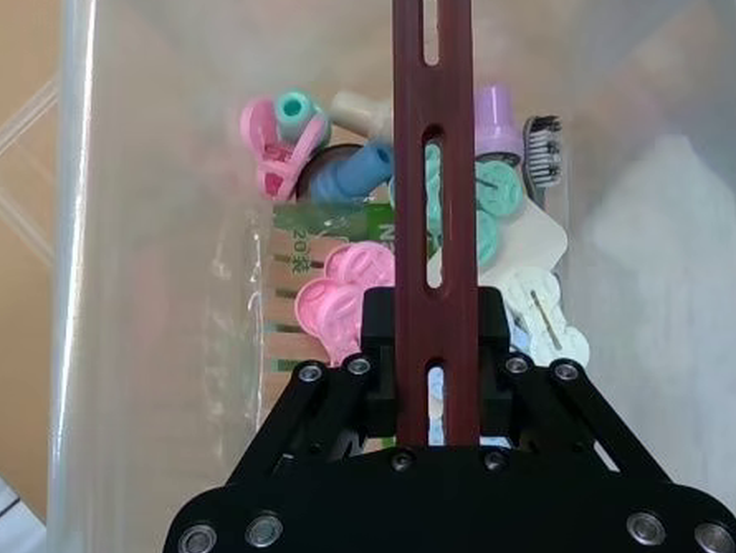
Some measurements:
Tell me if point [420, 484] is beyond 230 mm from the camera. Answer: no
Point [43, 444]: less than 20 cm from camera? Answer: no
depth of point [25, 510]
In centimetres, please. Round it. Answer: Close to 64 cm.
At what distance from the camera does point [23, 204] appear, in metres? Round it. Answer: Estimated at 0.51 m.
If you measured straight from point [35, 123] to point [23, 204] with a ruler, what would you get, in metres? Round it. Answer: Estimated: 0.06 m.
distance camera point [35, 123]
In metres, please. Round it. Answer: 0.51 m or so.
